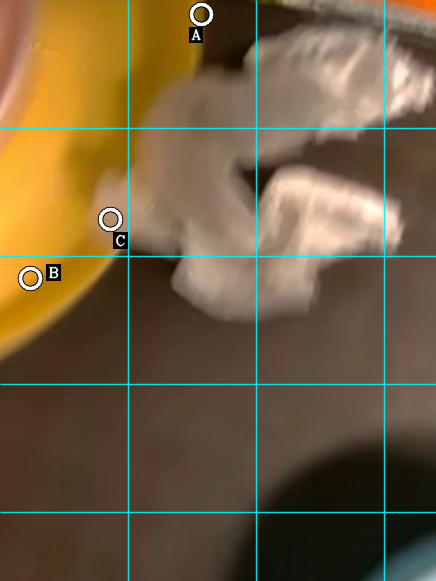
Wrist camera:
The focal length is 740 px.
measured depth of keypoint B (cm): 19.8
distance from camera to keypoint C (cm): 18.4
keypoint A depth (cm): 19.1
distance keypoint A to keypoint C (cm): 5.9
